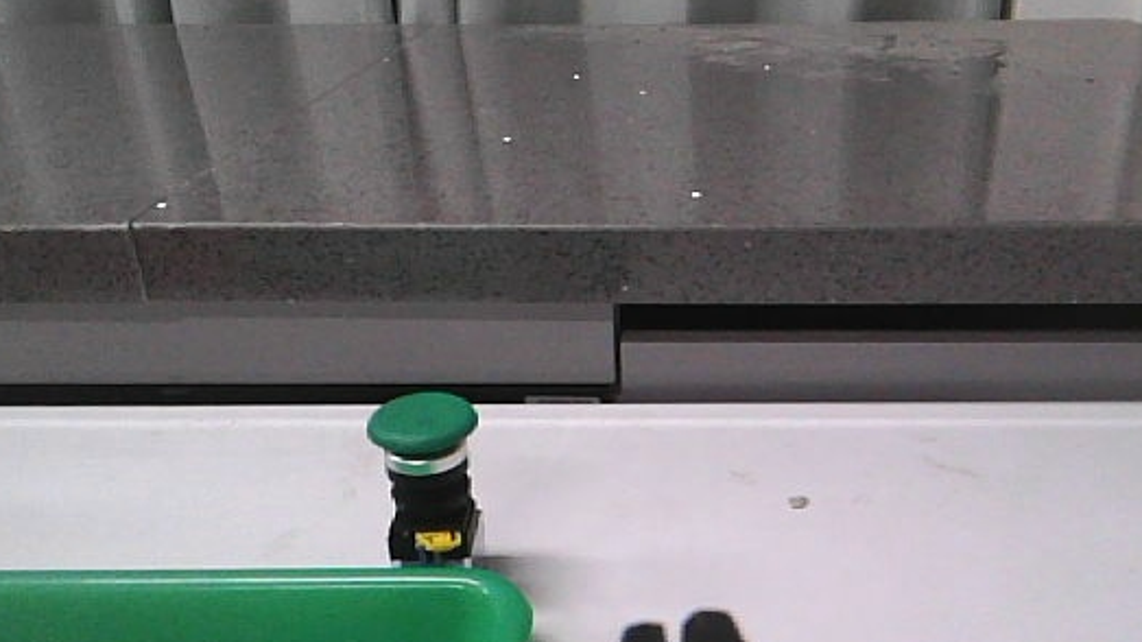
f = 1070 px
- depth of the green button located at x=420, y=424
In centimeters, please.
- ~38.1 centimeters
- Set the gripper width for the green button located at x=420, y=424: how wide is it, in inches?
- ~1.5 inches
